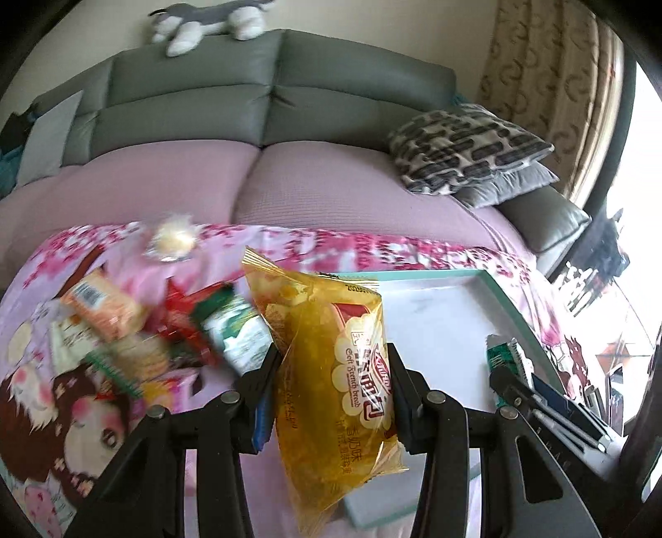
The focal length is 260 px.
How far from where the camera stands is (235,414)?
70mm

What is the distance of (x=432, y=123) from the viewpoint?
54.4cm

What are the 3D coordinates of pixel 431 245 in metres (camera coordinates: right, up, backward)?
(0.172, 0.067, -0.405)

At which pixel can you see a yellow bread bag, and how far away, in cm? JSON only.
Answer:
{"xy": [331, 373], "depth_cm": 7.5}

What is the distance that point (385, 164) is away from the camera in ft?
2.095

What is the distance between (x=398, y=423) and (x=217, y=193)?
514mm

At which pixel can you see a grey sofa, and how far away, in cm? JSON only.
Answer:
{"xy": [248, 83], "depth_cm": 68.5}

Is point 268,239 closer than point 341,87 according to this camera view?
Yes

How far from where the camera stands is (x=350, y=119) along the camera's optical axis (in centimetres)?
76.1

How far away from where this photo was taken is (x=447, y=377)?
0.228m

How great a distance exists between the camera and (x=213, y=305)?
0.587 ft

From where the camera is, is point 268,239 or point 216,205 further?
point 216,205

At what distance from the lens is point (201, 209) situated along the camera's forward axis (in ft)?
1.325

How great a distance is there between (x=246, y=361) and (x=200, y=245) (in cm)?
18.7

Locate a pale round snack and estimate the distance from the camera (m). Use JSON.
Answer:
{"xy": [174, 240], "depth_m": 0.255}

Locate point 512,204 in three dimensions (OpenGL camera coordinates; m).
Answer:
(0.546, 0.242, -0.592)

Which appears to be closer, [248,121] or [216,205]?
[216,205]

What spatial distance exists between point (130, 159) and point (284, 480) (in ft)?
2.773

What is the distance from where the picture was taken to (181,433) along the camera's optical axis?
0.060 metres

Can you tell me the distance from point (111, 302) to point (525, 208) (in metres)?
0.906
